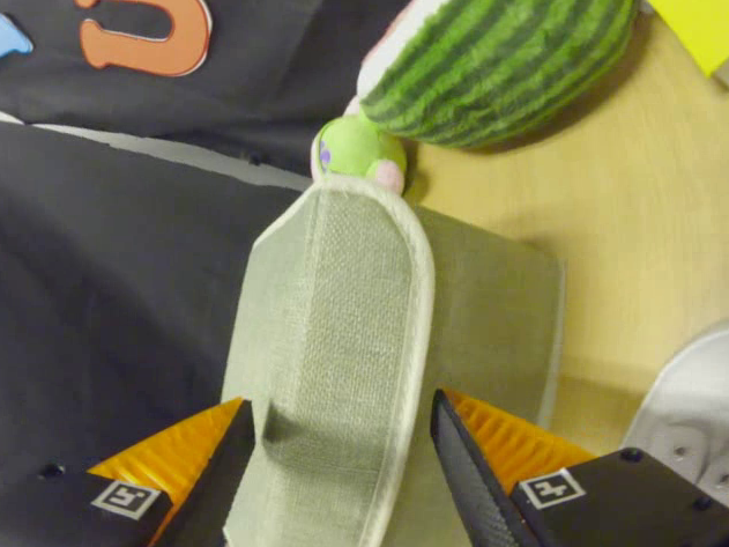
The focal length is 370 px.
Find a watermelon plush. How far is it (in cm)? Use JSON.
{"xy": [507, 41], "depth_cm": 16.8}
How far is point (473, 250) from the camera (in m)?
0.17
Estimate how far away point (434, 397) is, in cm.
13.8
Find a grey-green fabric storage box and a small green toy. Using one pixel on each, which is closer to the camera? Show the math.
Grey-green fabric storage box: at (496, 323), depth ≈ 16.4 cm
Small green toy: at (357, 150), depth ≈ 39.9 cm
Compare the depths: 16.4 < 39.9
Closer: grey-green fabric storage box
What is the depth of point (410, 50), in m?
0.21
